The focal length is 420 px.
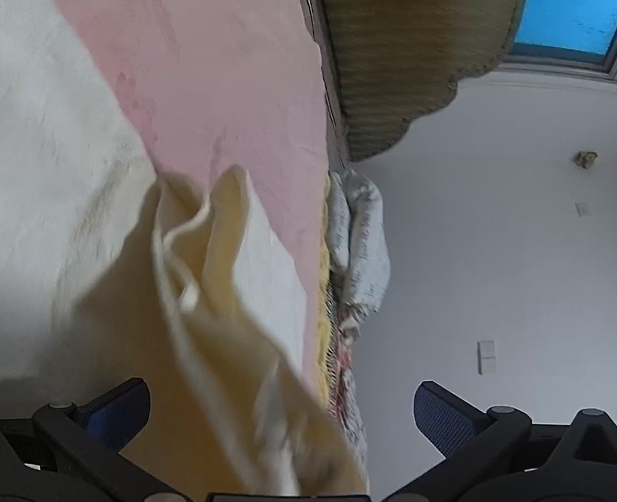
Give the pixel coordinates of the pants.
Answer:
(210, 283)

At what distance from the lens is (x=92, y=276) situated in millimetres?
126

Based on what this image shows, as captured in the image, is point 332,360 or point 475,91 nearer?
point 332,360

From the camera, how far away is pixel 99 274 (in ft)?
0.423

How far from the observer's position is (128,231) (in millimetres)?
145

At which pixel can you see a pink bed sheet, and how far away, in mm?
(210,52), 226 mm

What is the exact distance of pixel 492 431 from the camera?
0.081 meters

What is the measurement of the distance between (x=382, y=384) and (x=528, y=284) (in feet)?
2.745

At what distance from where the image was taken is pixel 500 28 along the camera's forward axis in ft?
4.301

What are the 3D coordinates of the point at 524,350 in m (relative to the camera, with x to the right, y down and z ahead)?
(0.986, 0.429, 1.658)

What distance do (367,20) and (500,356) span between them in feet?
4.877

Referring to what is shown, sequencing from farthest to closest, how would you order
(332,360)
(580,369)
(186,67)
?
(580,369) → (332,360) → (186,67)

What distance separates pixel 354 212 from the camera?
1006 millimetres

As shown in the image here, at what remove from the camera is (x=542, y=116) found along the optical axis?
1.753 m

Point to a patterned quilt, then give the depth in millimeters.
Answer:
(360, 247), 971 millimeters

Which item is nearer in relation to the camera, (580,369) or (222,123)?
(222,123)

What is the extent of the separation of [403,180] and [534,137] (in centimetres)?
76.5

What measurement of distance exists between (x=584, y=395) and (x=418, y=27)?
1721 mm

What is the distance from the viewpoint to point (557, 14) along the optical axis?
1.284m

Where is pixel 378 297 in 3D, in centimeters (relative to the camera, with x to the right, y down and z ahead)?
(18.8, 12.4, 110.0)
